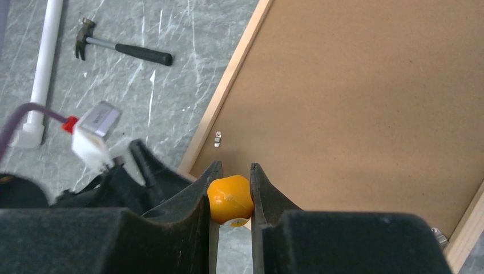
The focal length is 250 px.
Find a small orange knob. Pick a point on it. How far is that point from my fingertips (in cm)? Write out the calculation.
Where the fingertips would meet: pixel (236, 167), depth ≈ 14.9 cm
Small orange knob: pixel (229, 189), depth ≈ 9.5 cm
Forward = object depth − fingertip depth = 9.5 − 14.9 = -5.4 cm
Right of the fingertips ≈ -0.1 cm
Down from the fingertips ≈ 0.2 cm
Total distance = √(forward² + right² + down²) = √((-5.4)² + (-0.1)² + 0.2²) = 5.4 cm
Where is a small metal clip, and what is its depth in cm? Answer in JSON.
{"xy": [219, 133], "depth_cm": 36.0}
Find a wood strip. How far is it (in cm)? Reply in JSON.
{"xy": [192, 157], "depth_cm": 36.9}
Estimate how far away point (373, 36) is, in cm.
30.5
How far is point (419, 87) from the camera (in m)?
0.282
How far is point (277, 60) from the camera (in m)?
0.342
